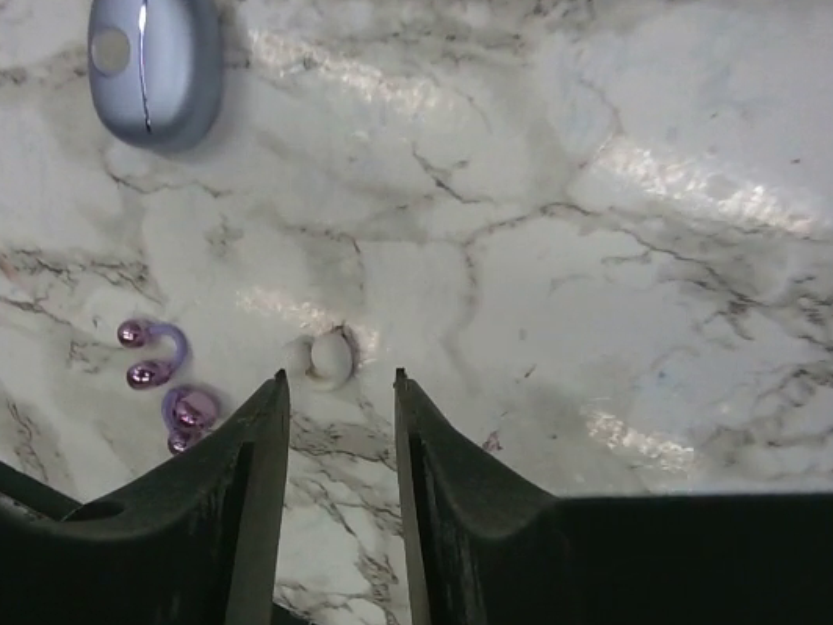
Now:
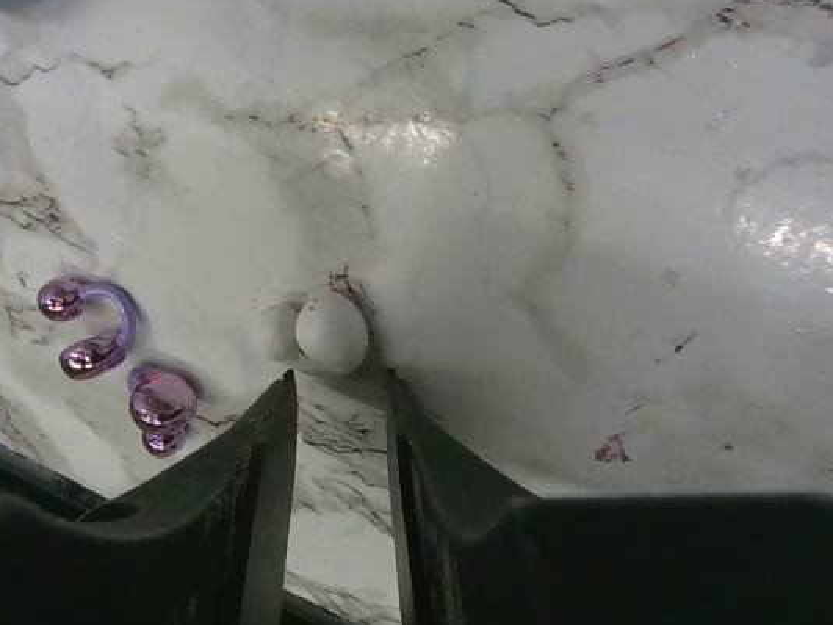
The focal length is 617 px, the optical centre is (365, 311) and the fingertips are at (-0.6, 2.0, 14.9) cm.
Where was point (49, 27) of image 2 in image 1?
[182, 165]
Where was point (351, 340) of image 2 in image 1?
[343, 364]
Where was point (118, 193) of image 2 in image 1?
[197, 266]
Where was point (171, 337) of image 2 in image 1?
[207, 367]
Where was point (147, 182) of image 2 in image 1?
[221, 260]
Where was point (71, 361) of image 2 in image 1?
[134, 375]
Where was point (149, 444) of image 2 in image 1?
[173, 446]
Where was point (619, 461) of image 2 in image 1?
[496, 450]
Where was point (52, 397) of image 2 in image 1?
[81, 418]
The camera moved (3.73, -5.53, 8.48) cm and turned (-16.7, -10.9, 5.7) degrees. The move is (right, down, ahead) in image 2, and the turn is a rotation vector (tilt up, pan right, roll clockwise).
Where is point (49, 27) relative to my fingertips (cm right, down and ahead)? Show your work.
Match in image 1: (182, 165)
Lens distortion: small
Corrected for the turn = (182, 165) rotated by (16.7, 10.9, -5.7) degrees = (268, -19)
Shift in x = 268 - 49 = 219 px
Pixels from centre = 268 - 365 = -97 px
Depth = (focal length · move right - pixels from centre · move ahead) / shift = (617 · 3.73 - (-97) · 8.48) / 219 = (2301.41 - (-822.56)) / 219 = 3123.97 / 219 = 14.3 cm
Right of the camera = (x - centre x) · depth / focal length = (49 - 365) · 14.3 / 617 = -7.3 cm
Down from the camera = (y - centre y) · depth / focal length = (27 - 311) · 14.3 / 617 = -6.6 cm
From the fingertips = (right, down, depth) - fingertips = (-7.3, -6.6, 14.3) - (-0.6, 2.0, 14.9) = (-6.7, -8.6, -0.6) cm
If I closed now, would that point be between the fingertips? no
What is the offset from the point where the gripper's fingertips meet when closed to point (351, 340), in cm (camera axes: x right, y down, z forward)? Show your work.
Match in image 1: (343, 364)
Lens distortion: small
Corrected for the turn = (343, 364) rotated by (16.7, 10.9, -5.7) degrees = (459, 177)
Shift in y = 177 - 340 = -163 px
Pixels from centre = 177 - 311 = -134 px
Depth = (focal length · move down - pixels from centre · move ahead) / shift = (617 · (-5.53) - (-134) · 8.48) / (-163) = (-3412.01 - (-1136.32)) / (-163) = -2275.69 / (-163) = 14.0 cm
Right of the camera = (x - centre x) · depth / focal length = (351 - 365) · 14.0 / 617 = -0.3 cm
Down from the camera = (y - centre y) · depth / focal length = (340 - 311) · 14.0 / 617 = 0.7 cm
From the fingertips = (right, down, depth) - fingertips = (-0.3, 0.7, 14.0) - (-0.6, 2.0, 14.9) = (0.3, -1.3, -0.9) cm
If I closed now, would that point be between the fingertips? maybe
